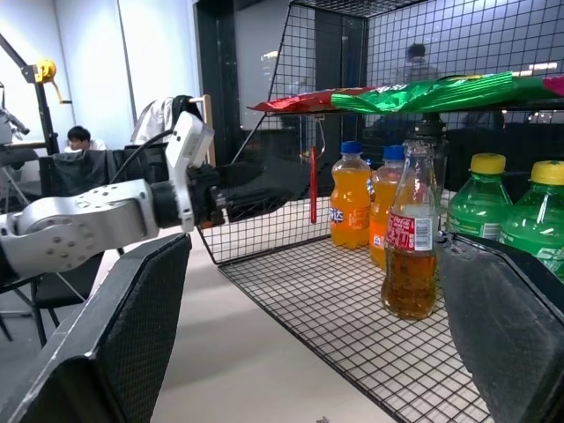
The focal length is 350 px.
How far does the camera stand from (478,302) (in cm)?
7.7

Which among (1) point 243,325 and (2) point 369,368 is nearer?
(2) point 369,368

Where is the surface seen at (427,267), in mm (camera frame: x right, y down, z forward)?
(147, 55, 336)

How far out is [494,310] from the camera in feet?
0.234

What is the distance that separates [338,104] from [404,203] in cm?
11.3

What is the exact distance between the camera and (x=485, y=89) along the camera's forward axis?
213 mm

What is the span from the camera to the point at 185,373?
0.293m

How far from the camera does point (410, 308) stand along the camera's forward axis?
0.348m

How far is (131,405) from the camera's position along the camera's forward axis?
0.209 feet

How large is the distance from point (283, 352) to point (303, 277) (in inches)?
5.80

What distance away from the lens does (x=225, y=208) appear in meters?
0.352

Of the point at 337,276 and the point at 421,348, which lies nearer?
the point at 421,348

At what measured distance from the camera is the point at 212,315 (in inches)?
14.55

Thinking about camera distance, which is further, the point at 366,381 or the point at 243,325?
the point at 243,325

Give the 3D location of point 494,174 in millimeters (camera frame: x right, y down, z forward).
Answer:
(211, -35, 332)

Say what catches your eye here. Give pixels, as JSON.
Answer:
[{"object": "glass bottle", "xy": [410, 242]}]

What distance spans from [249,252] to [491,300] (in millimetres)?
461
